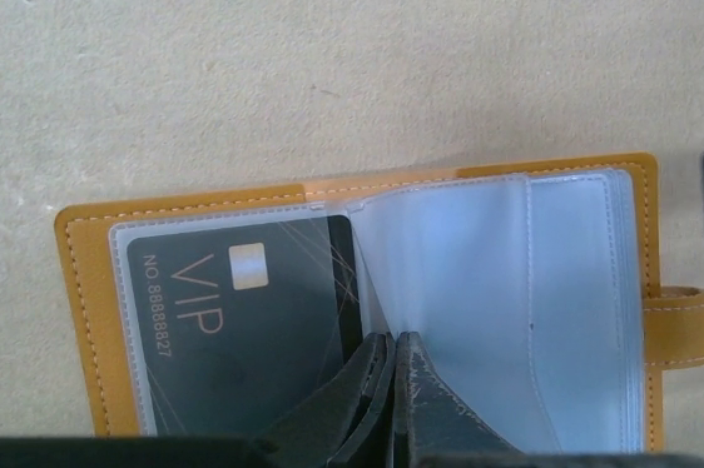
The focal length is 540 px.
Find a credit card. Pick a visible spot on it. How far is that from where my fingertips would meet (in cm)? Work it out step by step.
Where the fingertips would meet: pixel (395, 346), depth ≈ 14.8 cm
Credit card: pixel (241, 307), depth ≈ 13.5 cm
Ahead = object depth − fingertip depth = 13.5 − 14.8 = -1.3 cm
Right of the fingertips ≈ -3.8 cm
Down from the fingertips ≈ -1.2 cm
Distance = √(ahead² + right² + down²) = √((-1.3)² + (-3.8)² + (-1.2)²) = 4.2 cm
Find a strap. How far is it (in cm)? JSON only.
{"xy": [675, 309], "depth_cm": 15.0}
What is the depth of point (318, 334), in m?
0.140
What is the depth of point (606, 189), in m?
0.146
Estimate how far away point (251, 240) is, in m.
0.135
